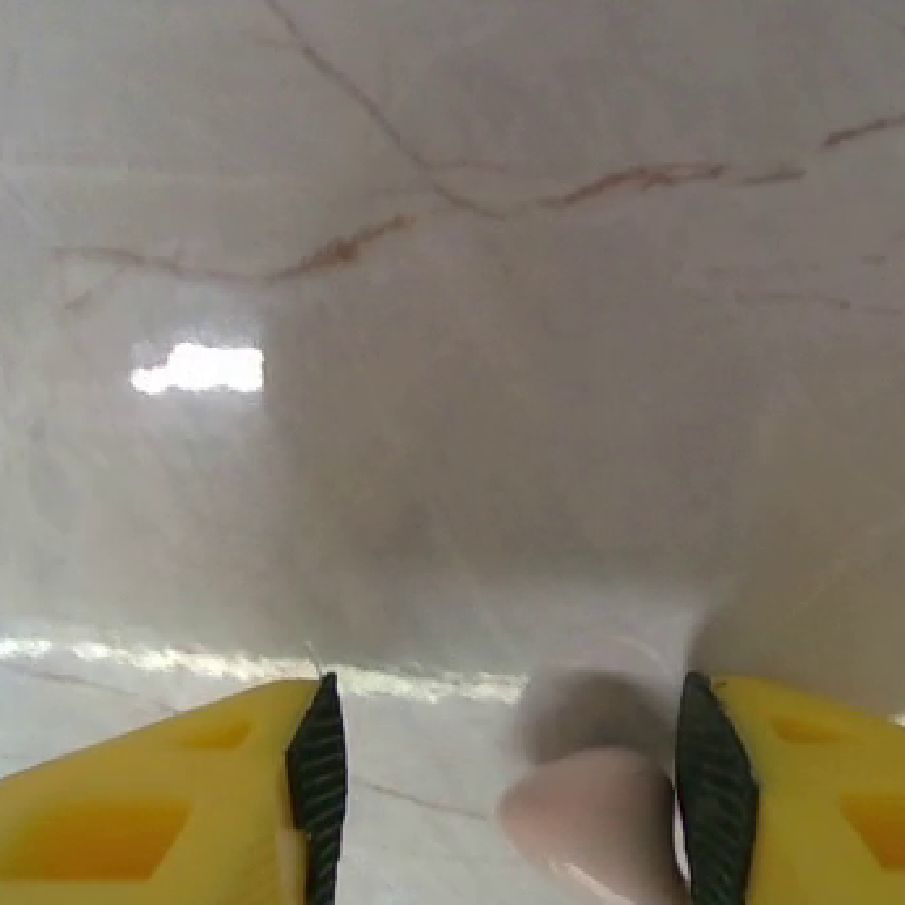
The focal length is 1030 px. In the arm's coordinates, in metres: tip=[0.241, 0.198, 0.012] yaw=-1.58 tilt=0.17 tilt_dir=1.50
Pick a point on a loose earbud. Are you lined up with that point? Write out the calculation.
Loose earbud: at (589, 827)
Where the gripper would land: (514, 706)
Offset right in the image ≈ 0.008 m
Offset up in the image ≈ -0.005 m
Image right, in the arm's axes = (cos(yaw), sin(yaw)) = (cos(-1.58), sin(-1.58)) = (-0.009, -1.000)
Image up, in the arm's axes = (-sin(yaw), cos(yaw)) = (1.000, -0.009)
Move = offset right × image right + offset up × image up = 0.008 × (-0.009, -1.000) + (-0.005) × (1.000, -0.009) = (-0.005, -0.008) m
Goal = tip + move = (0.241, 0.198) + (-0.005, -0.008) = (0.236, 0.190) m
Distance to move = √((-0.005)² + (-0.008)²) = 0.009 m
Lined up (within 0.02 m)? 0.009 < 0.02, so yes
